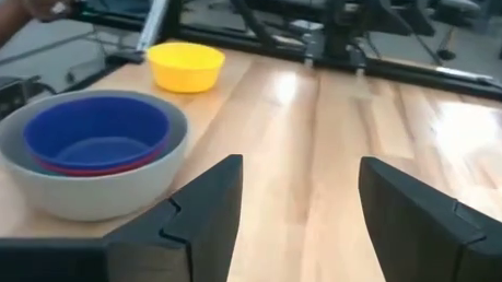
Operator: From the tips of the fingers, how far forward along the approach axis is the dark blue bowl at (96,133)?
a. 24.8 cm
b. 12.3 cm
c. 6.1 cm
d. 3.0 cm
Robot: a
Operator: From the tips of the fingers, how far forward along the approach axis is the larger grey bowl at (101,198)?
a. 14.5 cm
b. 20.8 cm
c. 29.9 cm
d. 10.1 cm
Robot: a
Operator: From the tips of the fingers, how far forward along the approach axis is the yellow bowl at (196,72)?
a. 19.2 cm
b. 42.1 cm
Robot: b
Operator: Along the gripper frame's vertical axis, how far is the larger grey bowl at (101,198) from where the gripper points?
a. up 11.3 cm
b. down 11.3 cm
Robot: b
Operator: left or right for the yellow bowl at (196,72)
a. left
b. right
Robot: a
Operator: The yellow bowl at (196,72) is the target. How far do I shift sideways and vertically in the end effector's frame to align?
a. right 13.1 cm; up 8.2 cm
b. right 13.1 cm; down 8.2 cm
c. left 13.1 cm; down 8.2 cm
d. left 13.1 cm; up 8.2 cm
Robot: c
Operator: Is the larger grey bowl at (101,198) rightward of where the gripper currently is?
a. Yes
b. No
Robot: b
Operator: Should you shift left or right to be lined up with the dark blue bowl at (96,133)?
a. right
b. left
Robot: b
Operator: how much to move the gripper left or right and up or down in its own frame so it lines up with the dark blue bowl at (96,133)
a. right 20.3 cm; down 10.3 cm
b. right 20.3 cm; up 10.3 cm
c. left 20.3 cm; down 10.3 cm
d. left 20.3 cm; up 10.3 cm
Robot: c
